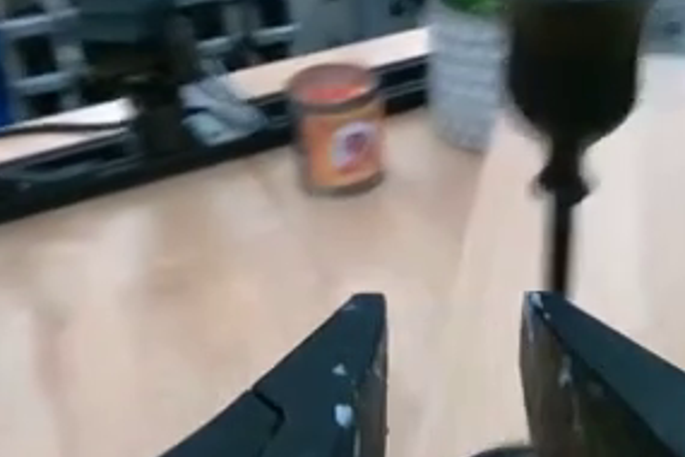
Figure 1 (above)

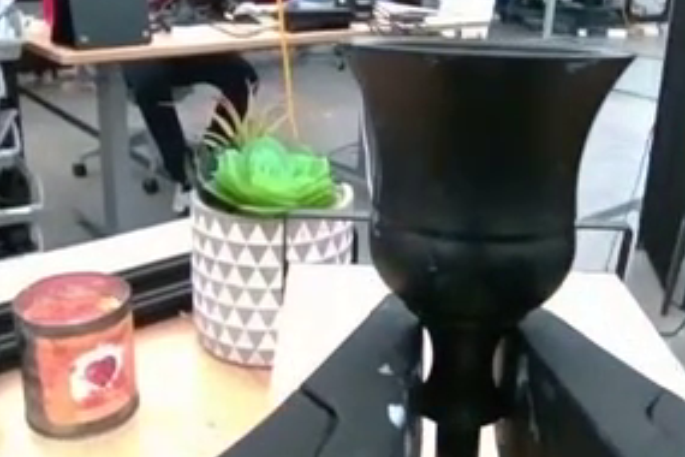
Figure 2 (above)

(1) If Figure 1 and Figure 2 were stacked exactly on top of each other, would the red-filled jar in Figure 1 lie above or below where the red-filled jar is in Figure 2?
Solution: Above
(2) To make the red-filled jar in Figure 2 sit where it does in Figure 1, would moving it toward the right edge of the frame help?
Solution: Yes
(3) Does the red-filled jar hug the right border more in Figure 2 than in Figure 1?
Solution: No
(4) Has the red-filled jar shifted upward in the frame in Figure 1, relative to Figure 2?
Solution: Yes
